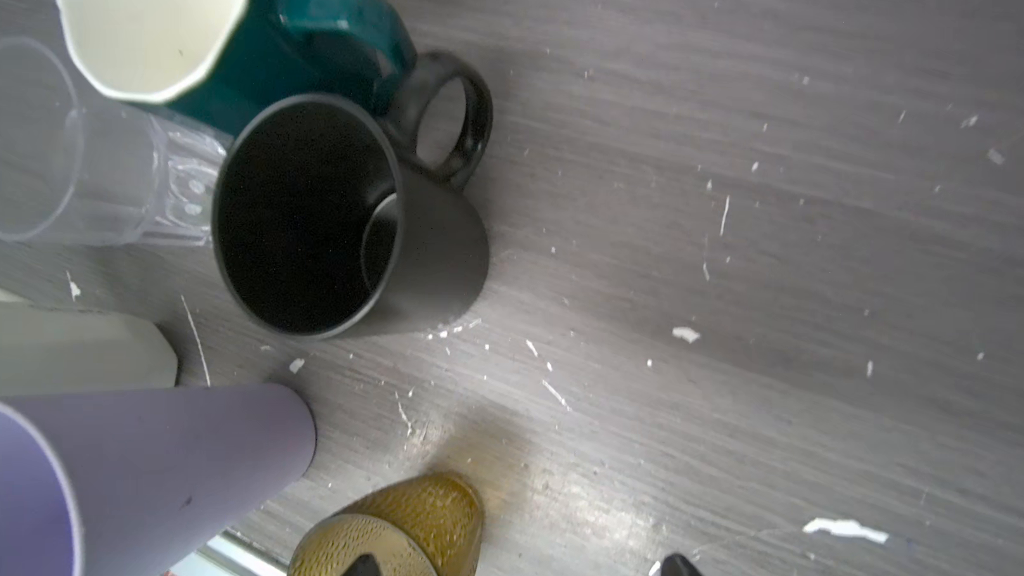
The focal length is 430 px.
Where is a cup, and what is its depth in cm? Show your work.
Location: (226, 49)
Edges: (66, 41), (410, 41)
Size in pixels = 410 - 66 = 344 px
Actual size ~ 11.8 cm
Distance = focal length * actual size / size in pixels = 430 * 11.8 / 344 = 14.8 cm
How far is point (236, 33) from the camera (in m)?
0.139
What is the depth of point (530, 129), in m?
0.227
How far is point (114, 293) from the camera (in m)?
0.295
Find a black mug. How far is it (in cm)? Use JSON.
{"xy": [348, 234], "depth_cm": 22.2}
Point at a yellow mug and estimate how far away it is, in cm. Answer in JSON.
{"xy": [416, 524], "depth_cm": 17.6}
